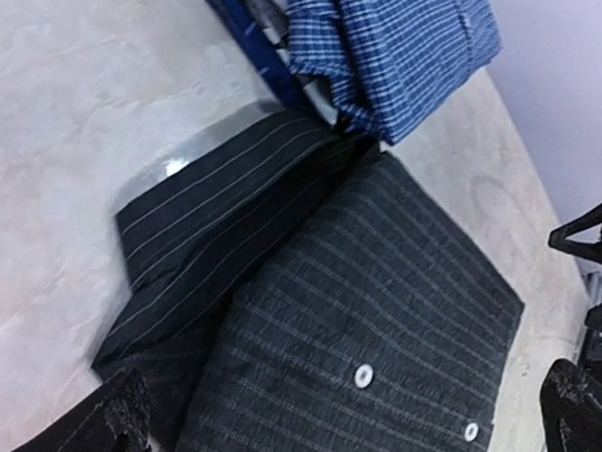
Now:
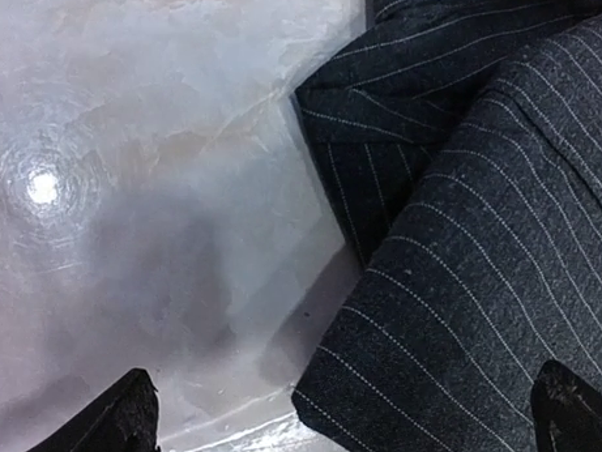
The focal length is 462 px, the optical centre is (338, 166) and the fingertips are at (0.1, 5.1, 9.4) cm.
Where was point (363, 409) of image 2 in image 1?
out of view
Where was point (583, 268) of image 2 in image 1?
[325, 434]
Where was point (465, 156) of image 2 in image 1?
[208, 400]
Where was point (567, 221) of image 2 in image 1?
[300, 412]
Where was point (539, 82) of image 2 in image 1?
[259, 319]
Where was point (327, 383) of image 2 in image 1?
out of view
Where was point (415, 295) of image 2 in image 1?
out of view
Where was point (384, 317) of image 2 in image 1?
out of view
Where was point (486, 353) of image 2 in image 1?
out of view
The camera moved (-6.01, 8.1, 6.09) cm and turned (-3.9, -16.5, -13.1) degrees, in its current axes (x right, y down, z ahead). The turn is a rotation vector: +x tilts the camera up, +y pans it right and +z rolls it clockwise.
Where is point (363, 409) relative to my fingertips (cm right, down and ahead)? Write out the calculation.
In image 1: out of view, so can't triangulate
Depth by eye ≈ 10.2 cm
Right of the camera ≈ 0.6 cm
Down from the camera ≈ 5.9 cm
Offset = (right, down, depth) - fingertips = (0.6, 5.9, 10.2) - (0.1, 5.1, 9.4) = (0.5, 0.8, 0.8) cm
Would the fingertips close on that exact spot? maybe
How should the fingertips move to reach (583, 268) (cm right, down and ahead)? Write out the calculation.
In image 1: (325, 434)
Lens distortion: too large to triangulate
Depth by eye ≈ 13.9 cm
Right of the camera ≈ 8.3 cm
Down from the camera ≈ 3.4 cm
Offset = (right, down, depth) - fingertips = (8.3, 3.4, 13.9) - (0.1, 5.1, 9.4) = (8.2, -1.7, 4.5) cm
Would the fingertips close on that exact spot? no
